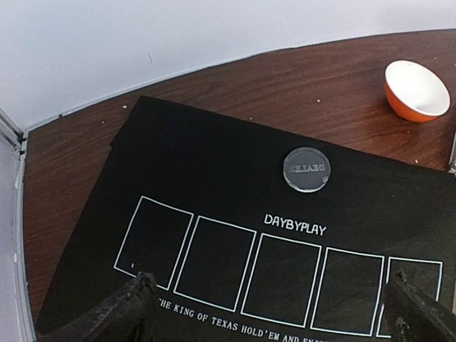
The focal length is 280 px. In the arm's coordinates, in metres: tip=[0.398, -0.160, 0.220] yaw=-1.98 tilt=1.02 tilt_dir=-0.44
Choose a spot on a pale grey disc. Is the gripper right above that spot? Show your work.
Pale grey disc: pixel (306, 169)
Going straight down, the gripper lands at: (261, 307)
Gap right in the image ≈ 0.054 m
Gap up in the image ≈ 0.165 m
Image right, in the arm's axes = (cos(yaw), sin(yaw)) = (cos(-1.98), sin(-1.98)) = (-0.398, -0.917)
Image up, in the arm's axes = (-sin(yaw), cos(yaw)) = (0.917, -0.398)
Move = gap right × image right + gap up × image up = 0.054 × (-0.398, -0.917) + 0.165 × (0.917, -0.398) = (0.130, -0.115) m
Target = tip + move = (0.398, -0.160) + (0.130, -0.115) = (0.528, -0.275) m
Distance to move = √(0.130² + (-0.115)²) = 0.174 m
Lined up (within 0.02 m)? 0.174 ≥ 0.02, so no
